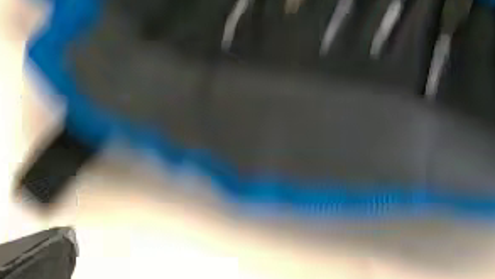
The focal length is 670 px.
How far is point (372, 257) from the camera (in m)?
0.20
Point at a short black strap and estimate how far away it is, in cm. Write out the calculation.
Pixel: (59, 159)
Edge pixels: (28, 195), (76, 139)
Span in pixels = sqrt((76 - 28)**2 + (195 - 139)**2) = 74 px
True span ~ 2.4 cm
Depth = focal length * true span / span in pixels = 670 * 2.4 / 74 = 21.7 cm
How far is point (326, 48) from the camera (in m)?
0.24
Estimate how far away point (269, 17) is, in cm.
25.3
